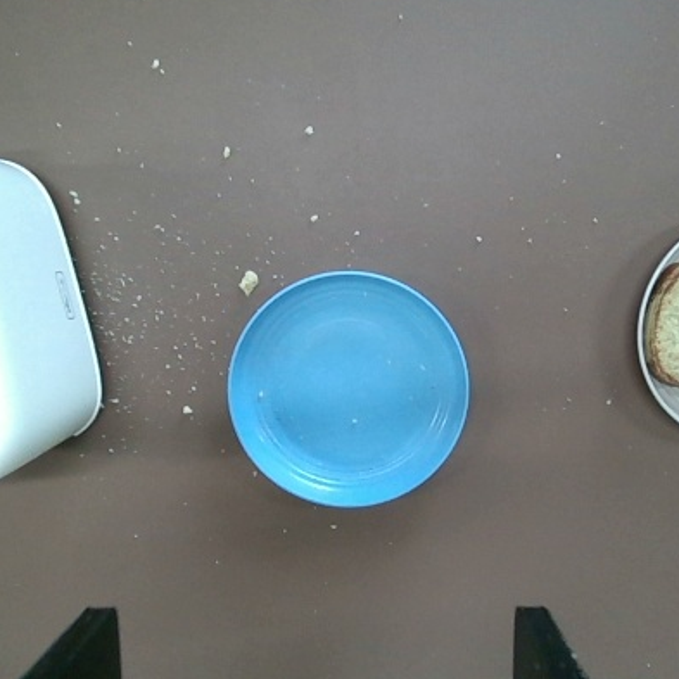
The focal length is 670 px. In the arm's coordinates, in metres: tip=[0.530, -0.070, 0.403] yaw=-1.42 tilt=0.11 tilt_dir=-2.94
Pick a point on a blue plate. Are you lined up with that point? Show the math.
Blue plate: at (349, 365)
Spot straight below the gripper: (346, 347)
Error right in the image ≈ 0.003 m
Error up in the image ≈ -0.015 m
Image right, in the arm's axes = (cos(yaw), sin(yaw)) = (cos(-1.42), sin(-1.42)) = (0.150, -0.989)
Image up, in the arm's axes = (-sin(yaw), cos(yaw)) = (0.989, 0.150)
Move = error right · image right + error up · image up = 0.003 · (0.150, -0.989) + (-0.015) · (0.989, 0.150) = (-0.014, -0.005) m
New position = tip + move = (0.530, -0.070) + (-0.014, -0.005) = (0.516, -0.075) m
Length of the move = √((-0.014)² + (-0.005)²) = 0.015 m
Lined up (within 0.02 m)? 0.015 < 0.02, so yes
